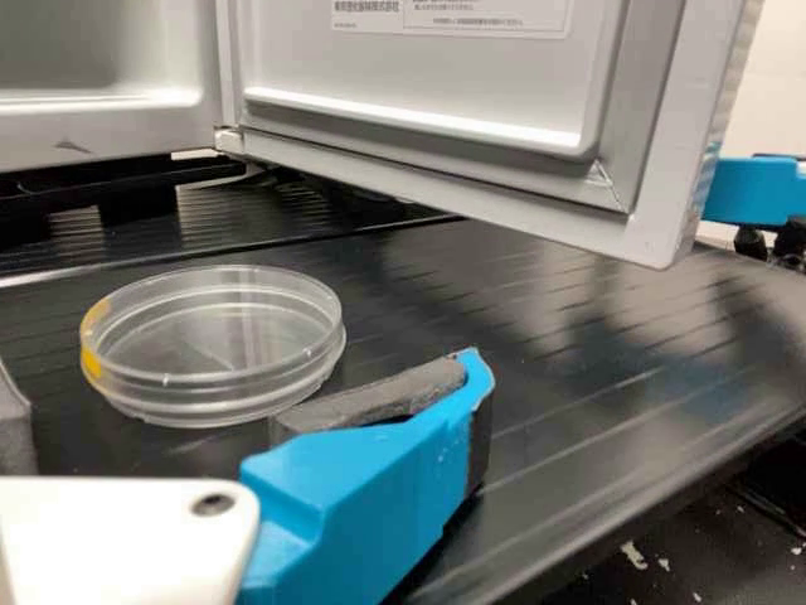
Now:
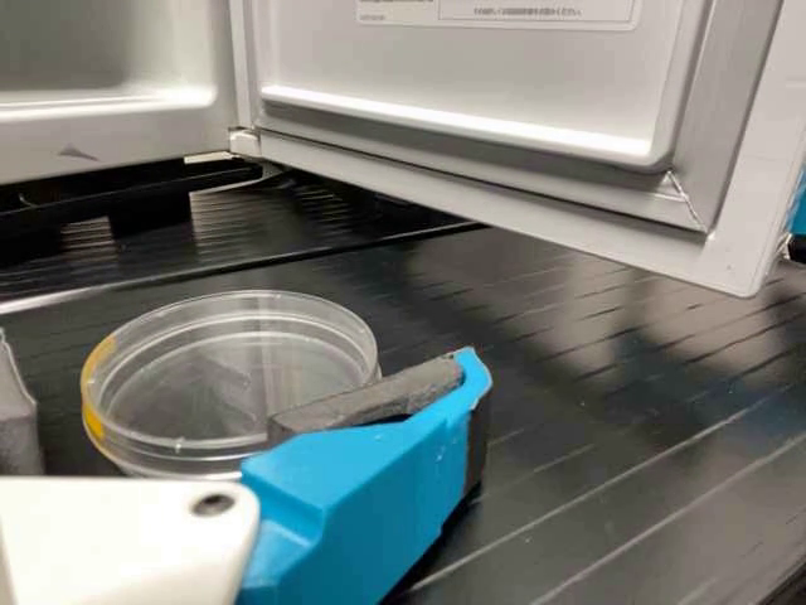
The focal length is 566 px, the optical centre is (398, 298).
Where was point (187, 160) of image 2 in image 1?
[174, 156]
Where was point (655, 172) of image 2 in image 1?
[584, 161]
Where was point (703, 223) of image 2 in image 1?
[624, 205]
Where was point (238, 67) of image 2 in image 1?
[223, 70]
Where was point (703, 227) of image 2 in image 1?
[624, 209]
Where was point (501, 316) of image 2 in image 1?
[459, 294]
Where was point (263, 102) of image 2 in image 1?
[247, 102]
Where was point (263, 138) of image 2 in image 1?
[247, 136]
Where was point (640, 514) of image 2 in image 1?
[559, 443]
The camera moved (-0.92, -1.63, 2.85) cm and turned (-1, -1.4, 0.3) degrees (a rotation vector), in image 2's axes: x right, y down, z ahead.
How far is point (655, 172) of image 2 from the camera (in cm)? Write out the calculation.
Same point in image 1: (584, 161)
Lens distortion: small
Corrected for the turn = (584, 161) rotated by (1, 1.4, -0.3) degrees = (600, 148)
Parallax in x = 600 − 655 = -55 px
Pixels from centre = 600 − 398 = 202 px
Depth = (focal length × move right − pixels from centre × move ahead) / parallax = (566 × (-0.92) − 202 × 2.85) / (-55) = (-520.72 − 575.7) / (-55) = -1096.42 / (-55) = 19.9 cm
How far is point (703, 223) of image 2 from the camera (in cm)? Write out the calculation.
Same point in image 1: (624, 205)
Lens distortion: small
Corrected for the turn = (624, 205) rotated by (1, 1.4, -0.3) degrees = (640, 193)
Parallax in x = 640 − 703 = -63 px
Pixels from centre = 640 − 398 = 242 px
Depth = (focal length × move right − pixels from centre × move ahead) / parallax = (566 × (-0.92) − 242 × 2.85) / (-63) = (-520.72 − 689.7) / (-63) = -1210.42 / (-63) = 19.2 cm
